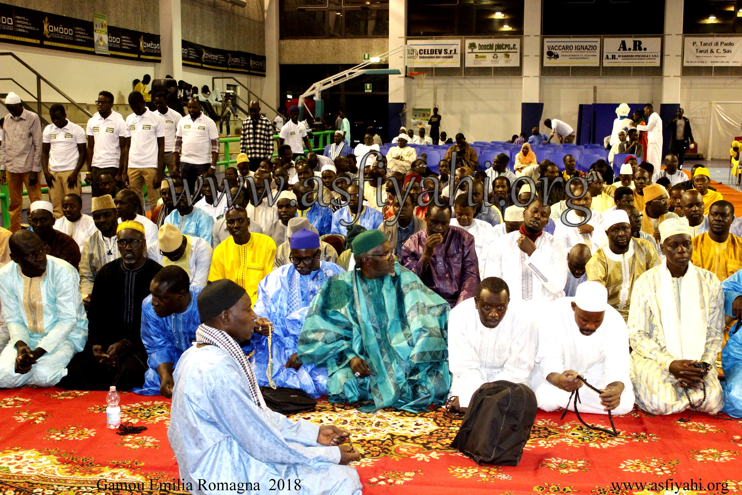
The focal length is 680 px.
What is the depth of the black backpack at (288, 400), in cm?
420.7
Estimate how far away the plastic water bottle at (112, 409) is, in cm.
385.9
